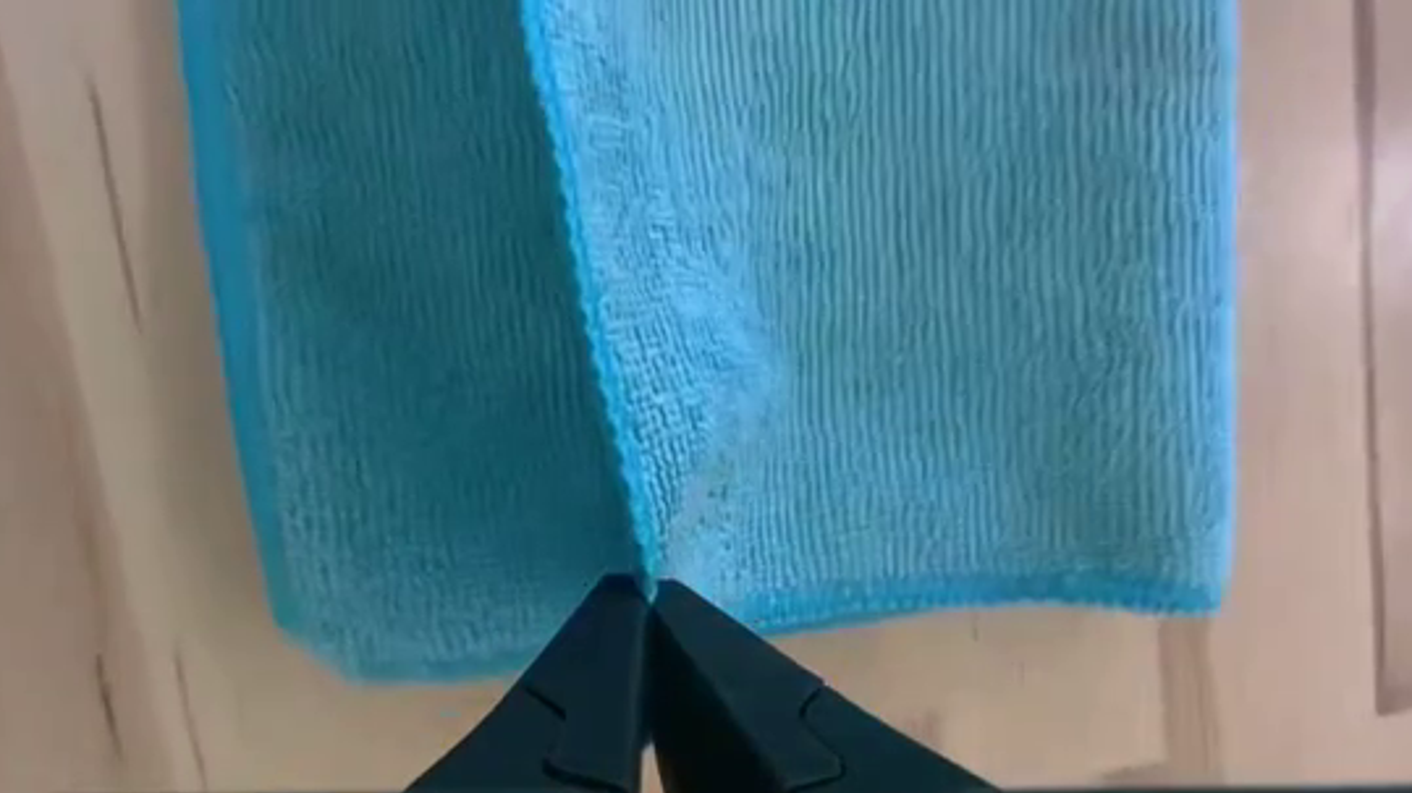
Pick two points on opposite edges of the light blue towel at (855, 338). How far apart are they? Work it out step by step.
Physical size ≈ 15.9 cm
Edges: (223, 338), (1229, 338)
Size in pixels = 1229 - 223 = 1006 px
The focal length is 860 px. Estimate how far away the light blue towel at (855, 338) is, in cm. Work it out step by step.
Distance from the camera = focal length · physical size / size in pixels = 860 · 15.9 / 1006 = 13.6 cm
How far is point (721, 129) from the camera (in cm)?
13.2
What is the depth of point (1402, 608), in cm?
16.0
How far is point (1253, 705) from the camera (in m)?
0.159
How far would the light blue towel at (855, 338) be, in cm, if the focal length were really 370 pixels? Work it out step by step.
Distance from the camera = focal length · physical size / size in pixels = 370 · 15.9 / 1006 = 5.8 cm
